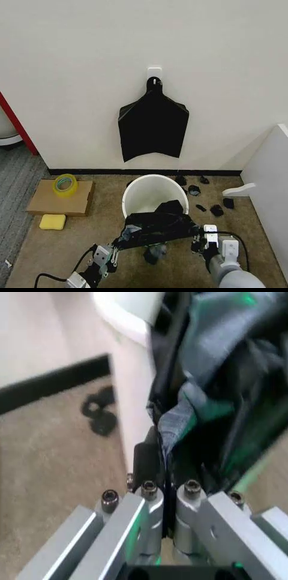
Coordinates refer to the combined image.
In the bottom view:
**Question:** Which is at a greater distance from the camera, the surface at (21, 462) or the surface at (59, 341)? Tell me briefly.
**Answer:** The more distant is the surface at (59, 341).

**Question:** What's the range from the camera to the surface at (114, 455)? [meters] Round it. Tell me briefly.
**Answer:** Approximately 0.41 m.

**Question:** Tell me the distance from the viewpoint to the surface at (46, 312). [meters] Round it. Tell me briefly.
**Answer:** The surface at (46, 312) sits about 0.41 m away.

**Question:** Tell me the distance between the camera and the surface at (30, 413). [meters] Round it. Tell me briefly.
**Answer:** 0.47 m.

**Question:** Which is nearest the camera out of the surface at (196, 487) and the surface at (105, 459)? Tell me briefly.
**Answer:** It looks like the surface at (196, 487) is nearer.

